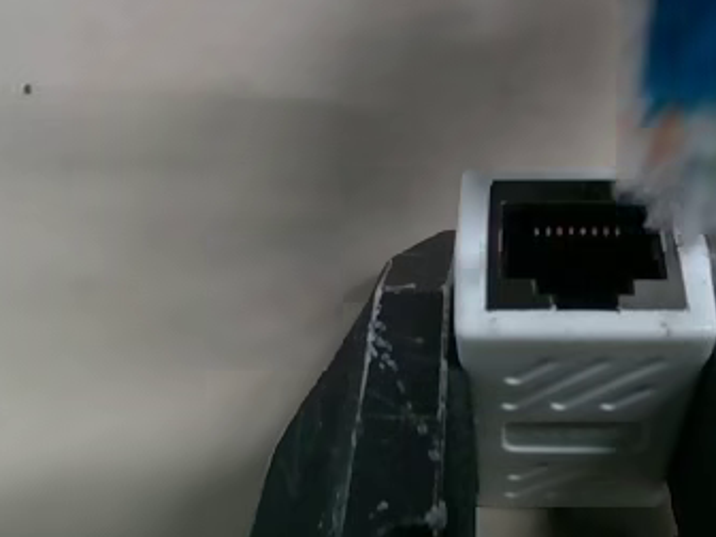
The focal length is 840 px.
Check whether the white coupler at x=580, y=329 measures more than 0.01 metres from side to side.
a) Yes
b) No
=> a
